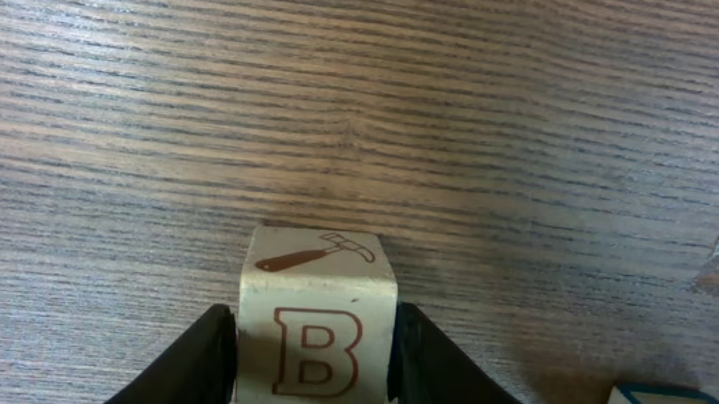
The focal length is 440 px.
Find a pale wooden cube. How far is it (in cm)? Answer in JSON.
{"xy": [317, 278], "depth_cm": 8.7}
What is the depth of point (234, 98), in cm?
10.5
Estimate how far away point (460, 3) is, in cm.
10.2
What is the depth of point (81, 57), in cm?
10.2
